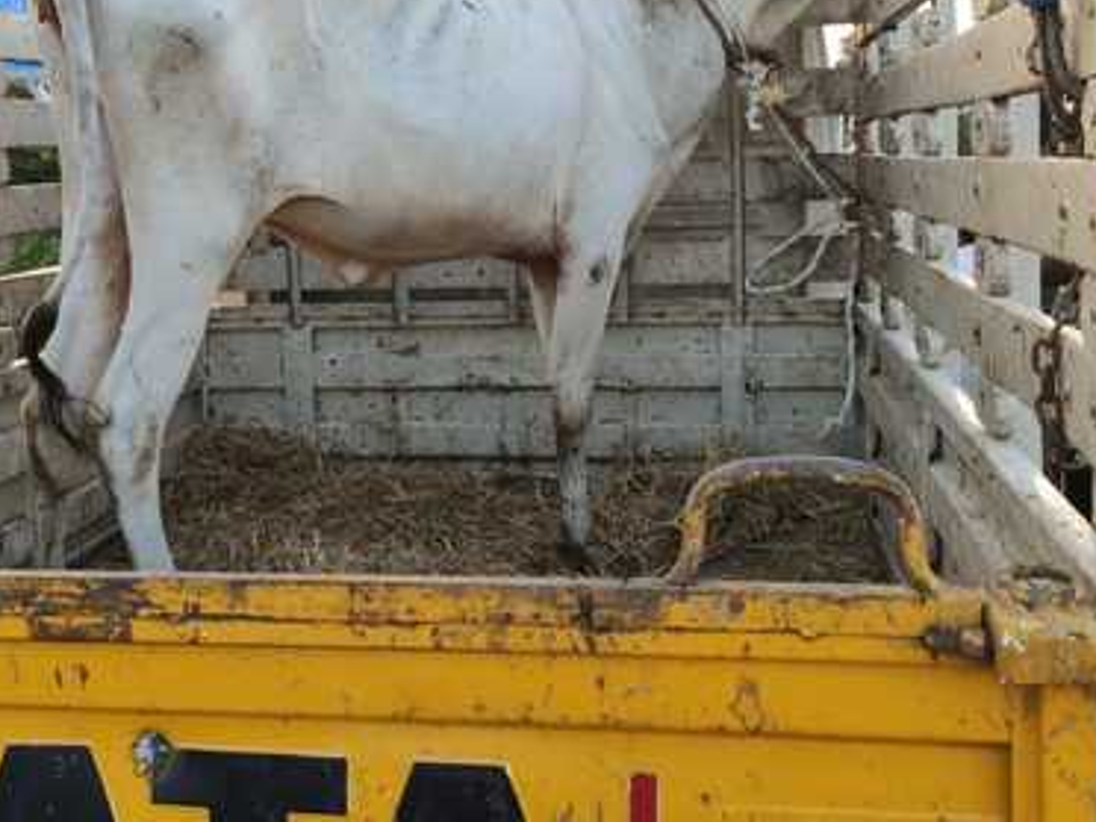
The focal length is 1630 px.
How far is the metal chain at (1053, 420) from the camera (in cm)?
236.3
